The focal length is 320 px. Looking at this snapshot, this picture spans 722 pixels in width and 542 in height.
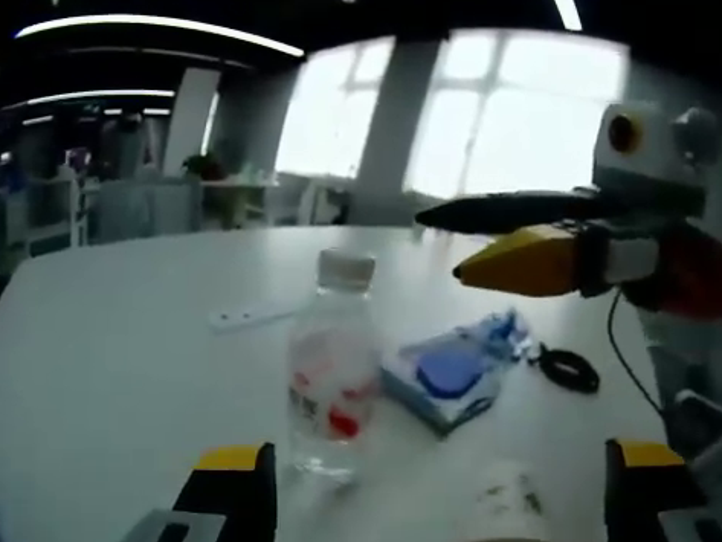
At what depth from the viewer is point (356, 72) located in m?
3.360

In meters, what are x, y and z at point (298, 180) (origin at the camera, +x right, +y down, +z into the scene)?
(-0.664, -0.917, 3.198)

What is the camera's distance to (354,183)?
3.432 metres

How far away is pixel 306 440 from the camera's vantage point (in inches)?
7.58

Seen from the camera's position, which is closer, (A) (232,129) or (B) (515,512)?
(B) (515,512)

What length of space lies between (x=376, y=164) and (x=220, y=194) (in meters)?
2.183

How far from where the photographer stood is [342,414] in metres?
0.180

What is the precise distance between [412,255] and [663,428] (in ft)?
2.817

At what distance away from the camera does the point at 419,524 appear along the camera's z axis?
181 millimetres

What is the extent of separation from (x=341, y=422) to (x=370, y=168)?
3.317m

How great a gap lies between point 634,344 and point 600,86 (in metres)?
2.286

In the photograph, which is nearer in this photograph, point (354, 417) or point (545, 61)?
point (354, 417)

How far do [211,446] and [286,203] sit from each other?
298.5 cm

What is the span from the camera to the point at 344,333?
175mm

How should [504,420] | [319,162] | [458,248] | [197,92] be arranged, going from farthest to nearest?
[197,92]
[319,162]
[458,248]
[504,420]

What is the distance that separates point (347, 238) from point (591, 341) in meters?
0.826

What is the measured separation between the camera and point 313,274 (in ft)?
2.290

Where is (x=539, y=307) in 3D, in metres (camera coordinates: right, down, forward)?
(0.458, 0.089, 0.742)

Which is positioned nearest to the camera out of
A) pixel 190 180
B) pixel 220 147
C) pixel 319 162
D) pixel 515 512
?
pixel 515 512

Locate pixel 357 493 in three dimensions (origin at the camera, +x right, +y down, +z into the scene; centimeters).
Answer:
(-1.1, 16.9, 20.7)

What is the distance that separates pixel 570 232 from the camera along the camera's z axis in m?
0.113

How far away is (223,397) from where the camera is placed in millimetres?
290

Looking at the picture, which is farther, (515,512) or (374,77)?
(374,77)
